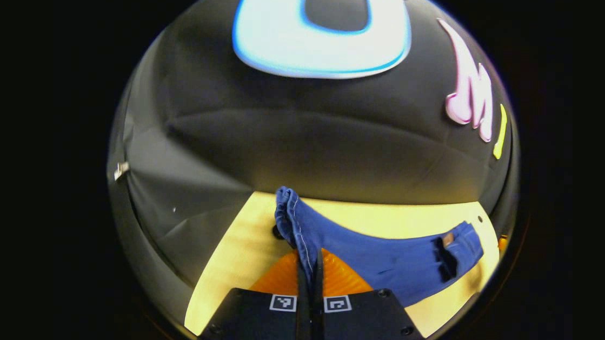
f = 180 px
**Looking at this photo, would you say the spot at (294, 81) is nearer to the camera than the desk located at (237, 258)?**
yes

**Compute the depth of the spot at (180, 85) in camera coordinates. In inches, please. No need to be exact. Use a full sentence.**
The spot at (180, 85) lies at roughly 10 inches from the camera.

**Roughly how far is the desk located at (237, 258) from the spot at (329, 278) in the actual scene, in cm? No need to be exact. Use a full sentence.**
A straight line from the desk located at (237, 258) to the spot at (329, 278) would be 30 centimeters long.

